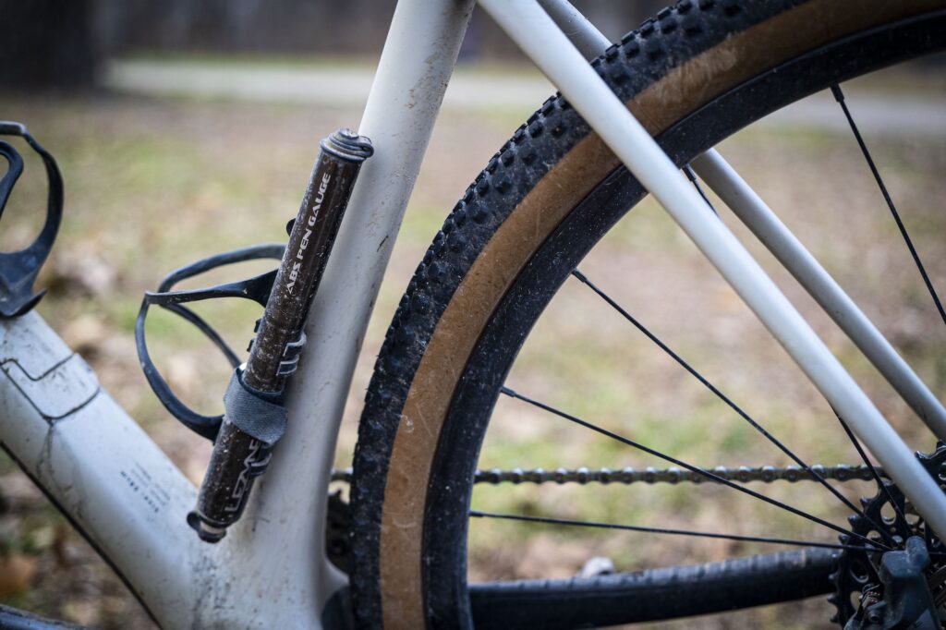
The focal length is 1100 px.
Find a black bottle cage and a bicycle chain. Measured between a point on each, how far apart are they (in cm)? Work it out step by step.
Black bottle cage: at (197, 296), depth ≈ 60.6 cm
Bicycle chain: at (660, 475), depth ≈ 72.4 cm
Difference in the image plane ≈ 29.9 cm
Depth difference = 72.4 − 60.6 = 11.8 cm
Distance = √(difference in the image plane² + depth difference²) = √(29.9² + 11.8²) = 32.1 cm
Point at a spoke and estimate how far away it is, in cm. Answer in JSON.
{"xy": [665, 529], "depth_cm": 67.9}
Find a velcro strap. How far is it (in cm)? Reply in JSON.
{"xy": [254, 411], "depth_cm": 61.8}
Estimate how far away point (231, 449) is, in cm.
62.7
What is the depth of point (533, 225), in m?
0.60
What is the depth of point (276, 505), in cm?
65.6
